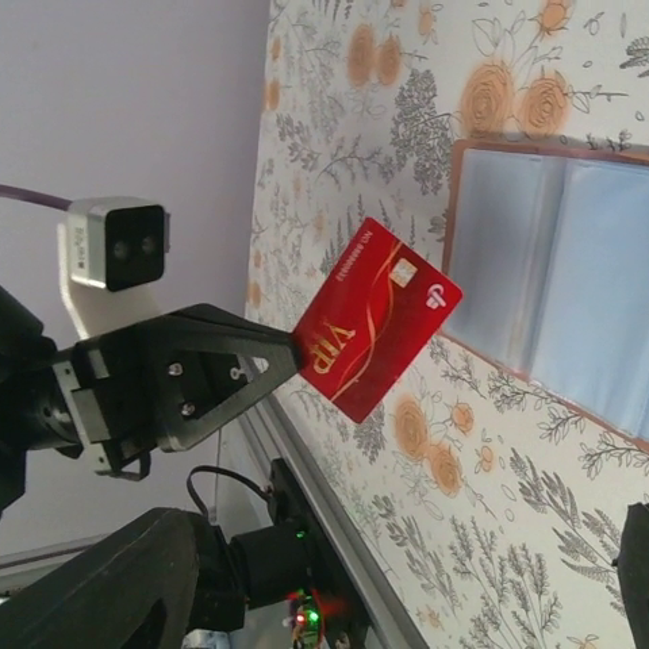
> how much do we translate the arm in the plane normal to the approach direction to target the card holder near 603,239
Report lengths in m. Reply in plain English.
The planar move that aligns the end effector with the card holder near 603,239 is 0.070 meters to the right and 0.009 meters up.
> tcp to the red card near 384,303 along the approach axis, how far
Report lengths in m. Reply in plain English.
The along-axis distance from the fingertips to the red card near 384,303 works out to 0.160 meters.
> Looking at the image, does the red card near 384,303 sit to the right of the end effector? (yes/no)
no
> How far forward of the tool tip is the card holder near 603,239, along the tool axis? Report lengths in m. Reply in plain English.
The forward offset of the card holder near 603,239 from the gripper's fingertips along the approach axis is 0.141 meters.
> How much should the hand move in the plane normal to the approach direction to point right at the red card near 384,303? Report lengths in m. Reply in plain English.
Aligning the claw with the red card near 384,303 in gripper coordinates takes 0.014 meters to the left and 0.026 meters down.
